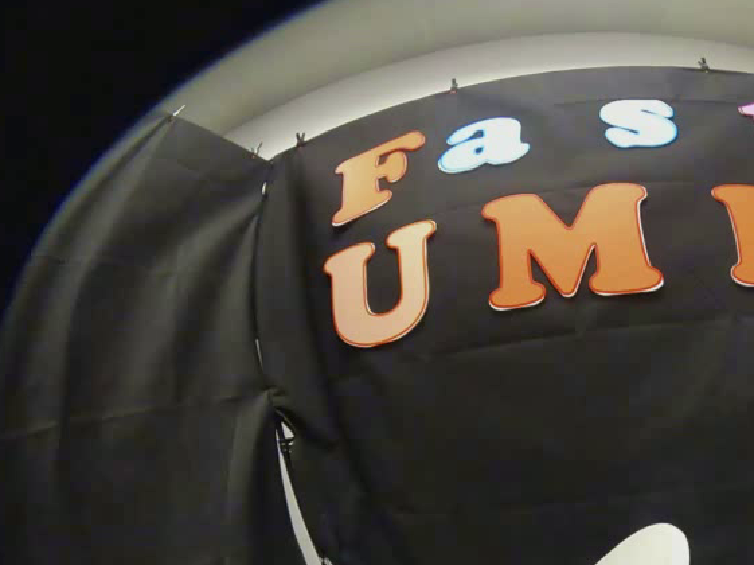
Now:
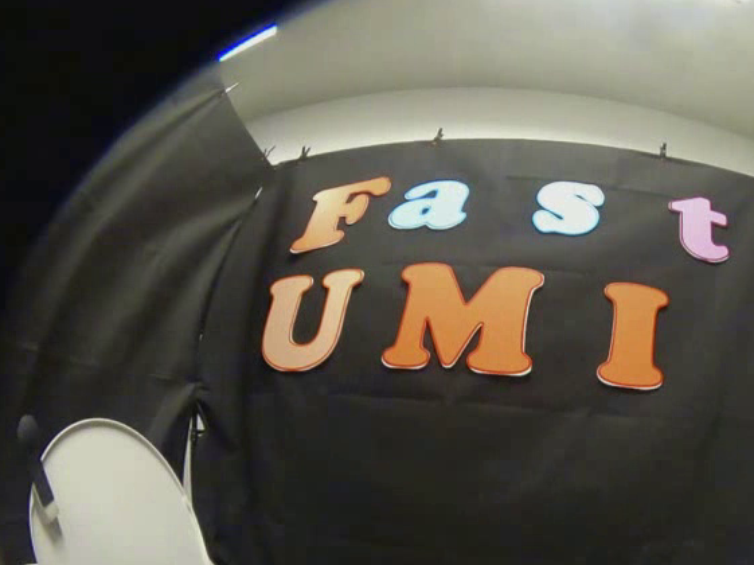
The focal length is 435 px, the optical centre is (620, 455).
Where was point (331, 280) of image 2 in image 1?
[396, 239]
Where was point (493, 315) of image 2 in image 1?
[604, 234]
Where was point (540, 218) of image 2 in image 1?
[614, 135]
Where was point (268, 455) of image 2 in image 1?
[375, 440]
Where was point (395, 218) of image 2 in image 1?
[447, 164]
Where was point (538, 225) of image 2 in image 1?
[614, 142]
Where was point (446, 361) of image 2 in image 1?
[566, 290]
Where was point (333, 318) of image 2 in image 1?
[415, 275]
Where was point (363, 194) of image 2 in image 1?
[396, 152]
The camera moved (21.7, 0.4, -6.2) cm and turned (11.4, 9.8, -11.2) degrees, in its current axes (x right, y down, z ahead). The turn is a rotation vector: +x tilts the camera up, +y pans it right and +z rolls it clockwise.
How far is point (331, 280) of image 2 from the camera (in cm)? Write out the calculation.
Match in image 1: (396, 239)
Lens distortion: too large to triangulate
Estimated depth ≈ 90.7 cm
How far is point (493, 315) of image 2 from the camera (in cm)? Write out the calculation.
Match in image 1: (604, 234)
Lens distortion: too large to triangulate
Estimated depth ≈ 98.6 cm
